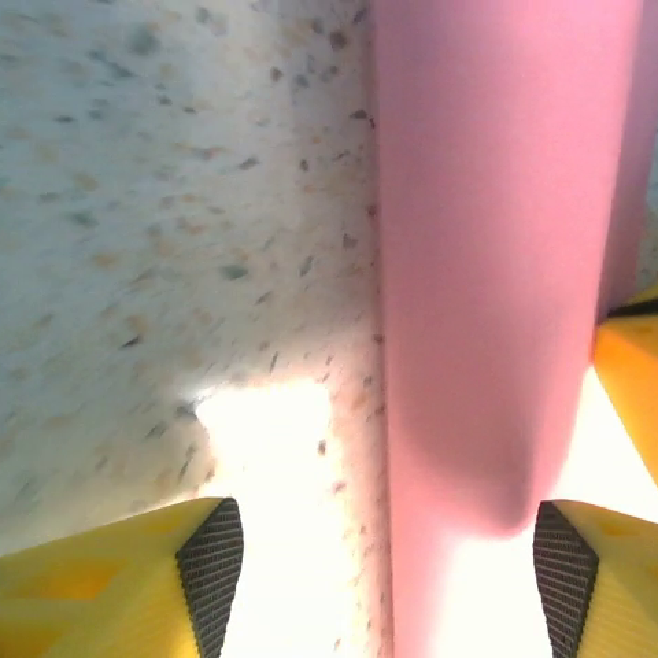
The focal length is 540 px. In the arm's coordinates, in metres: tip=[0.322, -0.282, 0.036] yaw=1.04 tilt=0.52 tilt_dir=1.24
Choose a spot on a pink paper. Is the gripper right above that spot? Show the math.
Pink paper: pixel (494, 370)
Spot straight below the gripper: (332, 454)
Offset right in the picture: about 0.030 m
Offset up in the picture: about 0.018 m
Picture right, in the arm's axes = (cos(yaw), sin(yaw)) = (cos(1.04), sin(1.04)) = (0.506, 0.862)
Picture up, in the arm's axes = (-sin(yaw), cos(yaw)) = (-0.862, 0.506)
Move = offset right * picture right + offset up * picture up = 0.030 * (0.506, 0.862) + 0.018 * (-0.862, 0.506) = (0.000, 0.035) m
Goal = tip + move = (0.322, -0.282) + (0.000, 0.035) = (0.322, -0.247) m
Length of the move = sqrt(0.000^2 + 0.035^2) = 0.035 m
Lined up (within 0.02 m)? 0.035 >= 0.02, so no
